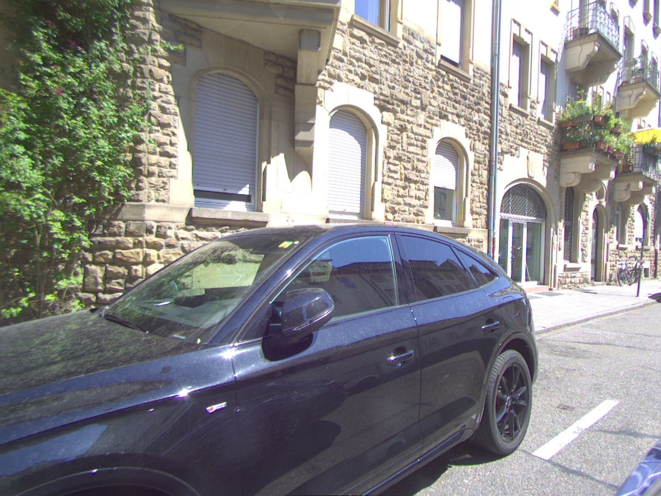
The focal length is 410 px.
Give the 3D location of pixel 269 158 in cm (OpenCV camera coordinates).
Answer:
(-98, -138, 661)

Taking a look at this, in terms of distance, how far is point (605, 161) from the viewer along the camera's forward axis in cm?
1439

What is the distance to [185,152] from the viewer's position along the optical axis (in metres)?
5.73

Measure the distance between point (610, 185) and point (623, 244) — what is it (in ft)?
9.02

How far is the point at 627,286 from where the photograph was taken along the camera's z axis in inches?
615

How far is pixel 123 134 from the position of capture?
4785 mm

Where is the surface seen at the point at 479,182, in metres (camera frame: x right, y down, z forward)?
(3.85, -1.63, 10.49)

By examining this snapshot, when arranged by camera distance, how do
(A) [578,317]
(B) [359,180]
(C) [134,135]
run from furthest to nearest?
(A) [578,317] > (B) [359,180] > (C) [134,135]

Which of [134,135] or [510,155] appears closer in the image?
[134,135]

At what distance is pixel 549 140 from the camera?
42.5 ft

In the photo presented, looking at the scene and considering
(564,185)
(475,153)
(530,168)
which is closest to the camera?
(475,153)

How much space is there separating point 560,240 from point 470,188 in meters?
5.61

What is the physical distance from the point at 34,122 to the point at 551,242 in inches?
552

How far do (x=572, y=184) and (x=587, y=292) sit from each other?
409 centimetres

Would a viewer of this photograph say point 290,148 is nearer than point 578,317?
Yes

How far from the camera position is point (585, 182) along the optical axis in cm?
1492

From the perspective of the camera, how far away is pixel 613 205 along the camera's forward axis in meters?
17.0

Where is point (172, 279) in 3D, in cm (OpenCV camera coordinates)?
(-106, 20, 275)

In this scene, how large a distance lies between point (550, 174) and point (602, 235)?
5.90 m

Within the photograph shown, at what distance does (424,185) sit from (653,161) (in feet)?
47.2

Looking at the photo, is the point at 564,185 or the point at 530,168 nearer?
the point at 530,168

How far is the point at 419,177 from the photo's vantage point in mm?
8895

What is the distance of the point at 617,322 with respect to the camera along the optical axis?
8.56m
